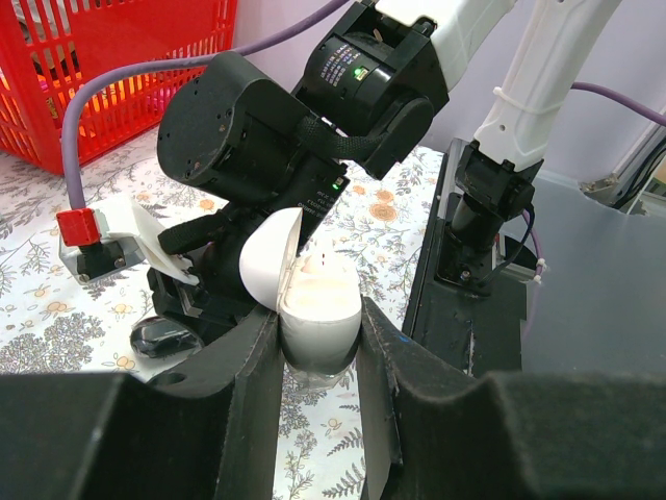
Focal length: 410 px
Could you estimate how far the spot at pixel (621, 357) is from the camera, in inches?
18.2 in

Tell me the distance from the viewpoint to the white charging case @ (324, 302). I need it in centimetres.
11.3 cm

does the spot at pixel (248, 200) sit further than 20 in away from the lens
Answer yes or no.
no

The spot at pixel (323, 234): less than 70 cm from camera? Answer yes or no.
yes

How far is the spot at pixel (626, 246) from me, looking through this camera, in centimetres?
62.6 cm

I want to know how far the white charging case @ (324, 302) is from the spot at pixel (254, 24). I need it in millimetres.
774 mm

